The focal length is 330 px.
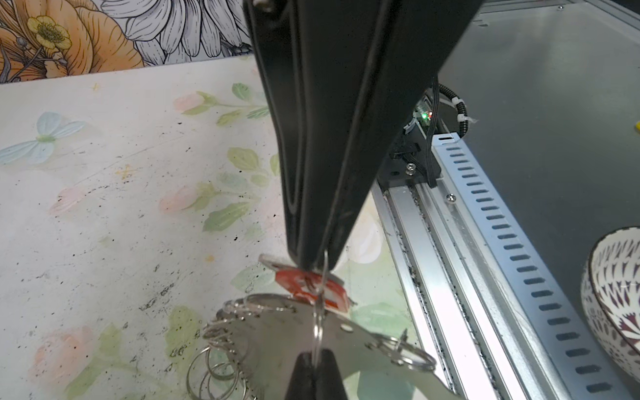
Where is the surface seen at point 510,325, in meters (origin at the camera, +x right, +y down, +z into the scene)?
(0.152, 0.093, 0.269)

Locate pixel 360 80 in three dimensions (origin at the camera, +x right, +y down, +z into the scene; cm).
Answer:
(0.8, -2.1, 6.1)

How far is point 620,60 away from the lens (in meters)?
0.501

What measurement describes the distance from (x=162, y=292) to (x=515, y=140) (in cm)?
41.8

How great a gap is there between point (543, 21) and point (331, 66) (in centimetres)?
73.5

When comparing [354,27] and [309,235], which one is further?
[309,235]

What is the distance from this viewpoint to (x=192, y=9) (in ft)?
1.915

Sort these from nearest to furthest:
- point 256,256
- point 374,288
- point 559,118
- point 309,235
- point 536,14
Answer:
point 309,235 → point 374,288 → point 256,256 → point 559,118 → point 536,14

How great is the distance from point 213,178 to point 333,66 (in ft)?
1.141

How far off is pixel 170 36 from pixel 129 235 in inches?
16.95

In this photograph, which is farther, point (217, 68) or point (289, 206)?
point (217, 68)

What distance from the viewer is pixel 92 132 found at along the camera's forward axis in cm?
45.1

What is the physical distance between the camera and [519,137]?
15.95 inches

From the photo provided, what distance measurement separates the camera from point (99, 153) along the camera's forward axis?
16.59 inches

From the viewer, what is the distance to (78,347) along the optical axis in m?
0.268

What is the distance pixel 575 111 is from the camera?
16.91 inches

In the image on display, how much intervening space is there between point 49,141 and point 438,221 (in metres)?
0.508

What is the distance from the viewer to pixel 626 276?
0.835 feet

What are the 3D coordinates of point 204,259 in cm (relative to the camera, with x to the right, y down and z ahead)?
(-11.0, 5.2, 31.5)

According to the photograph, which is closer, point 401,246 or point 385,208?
point 401,246

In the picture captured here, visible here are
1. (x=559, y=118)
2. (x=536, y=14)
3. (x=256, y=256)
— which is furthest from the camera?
(x=536, y=14)

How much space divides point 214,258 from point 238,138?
16.8 cm

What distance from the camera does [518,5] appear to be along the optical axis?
0.647 m
